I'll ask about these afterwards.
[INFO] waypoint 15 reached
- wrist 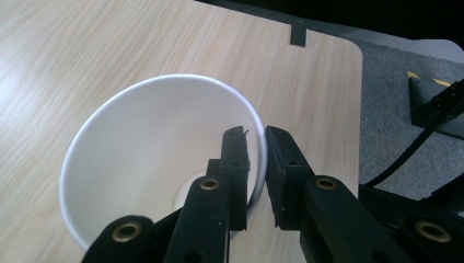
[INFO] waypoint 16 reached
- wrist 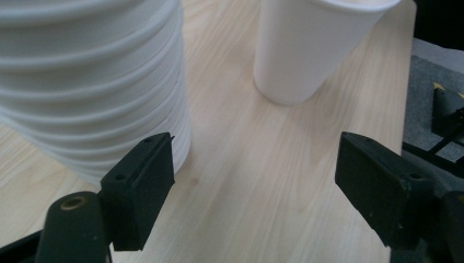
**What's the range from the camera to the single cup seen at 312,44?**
0.153 metres

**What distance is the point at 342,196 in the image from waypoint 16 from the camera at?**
0.187 metres

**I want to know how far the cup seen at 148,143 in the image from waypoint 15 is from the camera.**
0.133 metres

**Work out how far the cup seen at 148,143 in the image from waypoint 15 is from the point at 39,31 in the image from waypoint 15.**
0.271 metres

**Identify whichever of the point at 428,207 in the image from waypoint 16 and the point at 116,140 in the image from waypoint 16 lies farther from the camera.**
the point at 116,140 in the image from waypoint 16

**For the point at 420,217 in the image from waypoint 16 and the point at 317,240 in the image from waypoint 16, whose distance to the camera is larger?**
the point at 317,240 in the image from waypoint 16

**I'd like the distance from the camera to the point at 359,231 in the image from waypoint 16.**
0.175 metres

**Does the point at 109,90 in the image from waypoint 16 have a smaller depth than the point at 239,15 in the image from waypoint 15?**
yes

